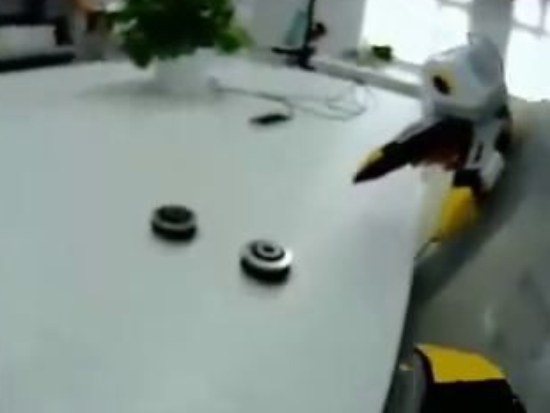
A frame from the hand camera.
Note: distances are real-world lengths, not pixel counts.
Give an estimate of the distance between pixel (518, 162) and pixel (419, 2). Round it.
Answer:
533 centimeters
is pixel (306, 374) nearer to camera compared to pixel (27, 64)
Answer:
Yep
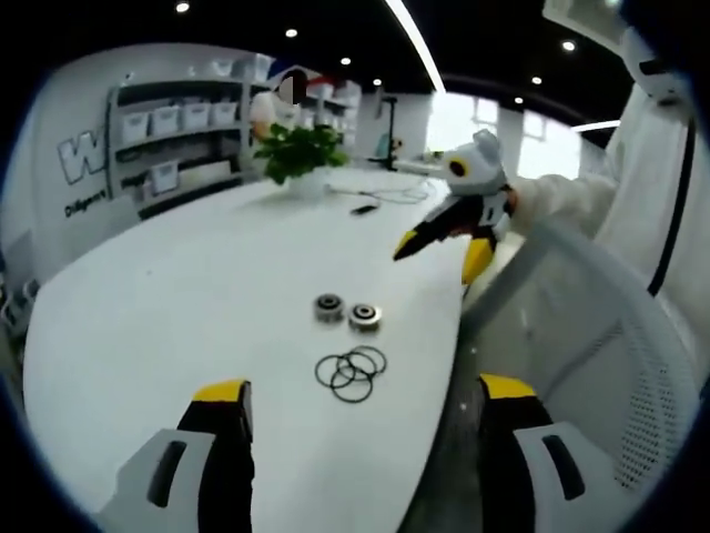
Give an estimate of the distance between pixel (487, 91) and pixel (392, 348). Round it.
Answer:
580 centimeters
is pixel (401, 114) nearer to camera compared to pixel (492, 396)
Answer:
Nope
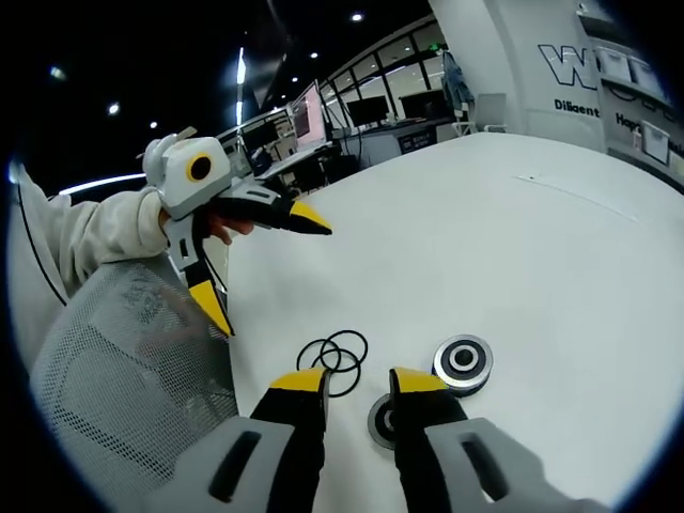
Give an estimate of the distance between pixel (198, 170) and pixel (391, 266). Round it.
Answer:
23 centimeters
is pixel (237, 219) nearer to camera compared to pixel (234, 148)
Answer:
Yep
